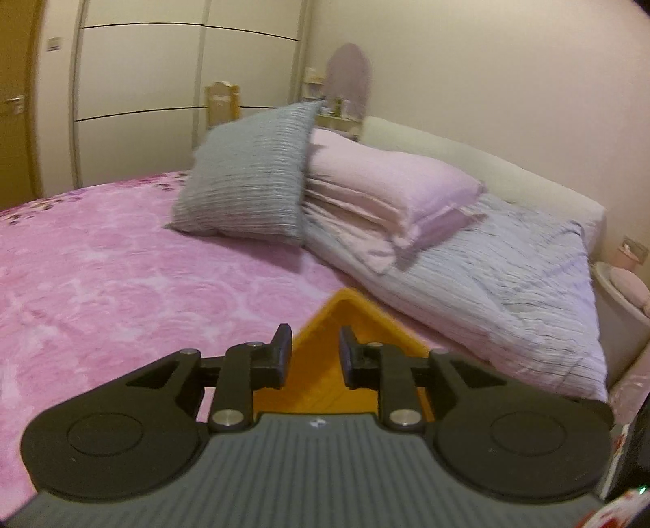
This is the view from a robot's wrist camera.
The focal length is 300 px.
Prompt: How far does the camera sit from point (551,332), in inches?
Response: Around 15.0 in

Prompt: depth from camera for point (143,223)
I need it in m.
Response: Around 0.755 m

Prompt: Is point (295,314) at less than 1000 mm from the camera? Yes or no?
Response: Yes

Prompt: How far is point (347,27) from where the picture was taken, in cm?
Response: Around 176.0 cm

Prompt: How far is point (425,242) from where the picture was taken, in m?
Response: Around 0.638 m

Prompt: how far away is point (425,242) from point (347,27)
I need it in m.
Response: Around 2.004 m

